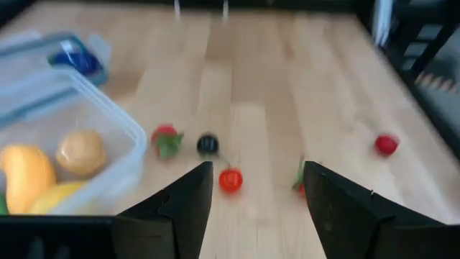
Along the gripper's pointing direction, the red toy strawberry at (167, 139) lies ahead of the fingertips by 5.4 inches.
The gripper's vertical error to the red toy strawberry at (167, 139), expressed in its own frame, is 1.5 inches down.
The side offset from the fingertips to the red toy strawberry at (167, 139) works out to 3.2 inches to the left.
